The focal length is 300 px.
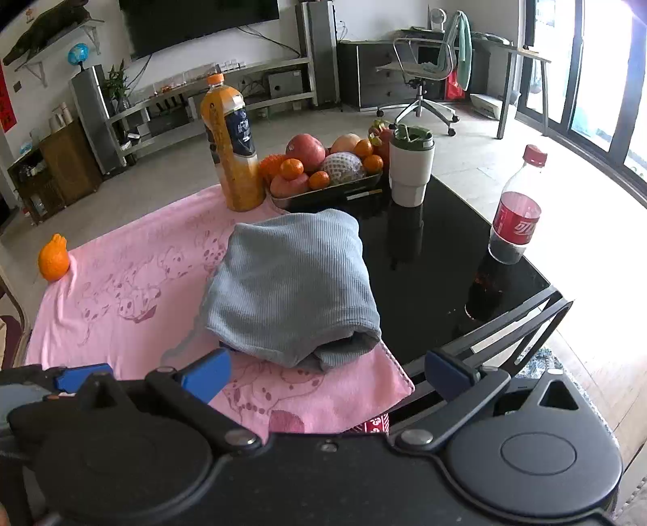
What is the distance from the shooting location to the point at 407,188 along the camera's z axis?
1.753 ft

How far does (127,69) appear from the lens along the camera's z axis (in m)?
1.458

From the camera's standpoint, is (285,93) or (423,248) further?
(285,93)

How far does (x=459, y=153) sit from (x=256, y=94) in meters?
1.614

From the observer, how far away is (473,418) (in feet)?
0.208

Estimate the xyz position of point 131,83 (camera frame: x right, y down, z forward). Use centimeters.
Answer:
(-151.2, -149.3, 155.4)

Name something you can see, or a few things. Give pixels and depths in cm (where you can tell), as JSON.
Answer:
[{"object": "blanket", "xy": [121, 314], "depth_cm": 43.7}, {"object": "cola bottle", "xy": [515, 210], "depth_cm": 30.3}, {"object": "black glass table", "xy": [436, 274]}]

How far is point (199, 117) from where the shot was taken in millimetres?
1851

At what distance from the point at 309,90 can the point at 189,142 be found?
104.4 centimetres

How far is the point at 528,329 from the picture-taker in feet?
1.189

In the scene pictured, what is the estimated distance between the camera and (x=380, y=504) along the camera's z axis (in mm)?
39

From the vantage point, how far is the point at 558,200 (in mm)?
1207

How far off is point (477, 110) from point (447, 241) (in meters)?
2.341

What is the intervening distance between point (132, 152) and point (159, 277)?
2.059 m

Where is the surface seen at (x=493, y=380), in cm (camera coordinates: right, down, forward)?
(4.9, 3.0, 7.7)

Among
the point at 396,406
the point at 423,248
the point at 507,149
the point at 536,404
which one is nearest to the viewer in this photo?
the point at 536,404

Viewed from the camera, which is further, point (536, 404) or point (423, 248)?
point (423, 248)

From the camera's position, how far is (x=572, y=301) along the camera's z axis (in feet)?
1.286
